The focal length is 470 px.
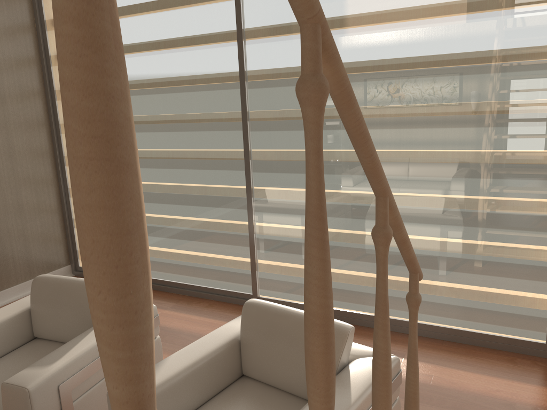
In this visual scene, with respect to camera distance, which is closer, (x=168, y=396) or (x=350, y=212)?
(x=168, y=396)

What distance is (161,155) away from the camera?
414cm

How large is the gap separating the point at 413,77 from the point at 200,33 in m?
1.70

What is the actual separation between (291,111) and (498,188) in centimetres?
148

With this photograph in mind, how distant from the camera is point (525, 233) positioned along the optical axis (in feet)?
9.63

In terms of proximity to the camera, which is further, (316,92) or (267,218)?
(267,218)

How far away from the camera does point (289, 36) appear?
11.0ft

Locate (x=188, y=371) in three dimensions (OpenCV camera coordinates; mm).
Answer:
(-368, 721, 2045)

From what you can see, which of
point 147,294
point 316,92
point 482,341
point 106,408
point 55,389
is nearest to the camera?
point 147,294

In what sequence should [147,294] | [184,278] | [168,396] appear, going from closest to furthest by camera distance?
[147,294] < [168,396] < [184,278]

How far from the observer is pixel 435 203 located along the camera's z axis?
3.14 m

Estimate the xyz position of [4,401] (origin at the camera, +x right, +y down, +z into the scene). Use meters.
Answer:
(-1.15, 0.84, 2.02)

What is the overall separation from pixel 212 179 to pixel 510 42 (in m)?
2.35

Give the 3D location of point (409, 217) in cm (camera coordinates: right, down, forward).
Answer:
(93, 9, 324)

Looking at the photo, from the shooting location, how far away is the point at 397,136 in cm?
316

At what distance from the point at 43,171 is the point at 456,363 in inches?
158

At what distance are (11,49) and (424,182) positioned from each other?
12.3 feet

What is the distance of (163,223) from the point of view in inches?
169

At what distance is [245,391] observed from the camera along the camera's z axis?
85.0 inches

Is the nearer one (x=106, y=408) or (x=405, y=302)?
(x=106, y=408)

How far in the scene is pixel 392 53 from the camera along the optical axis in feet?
10.1

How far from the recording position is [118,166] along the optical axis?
34cm

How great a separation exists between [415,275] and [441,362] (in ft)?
5.85
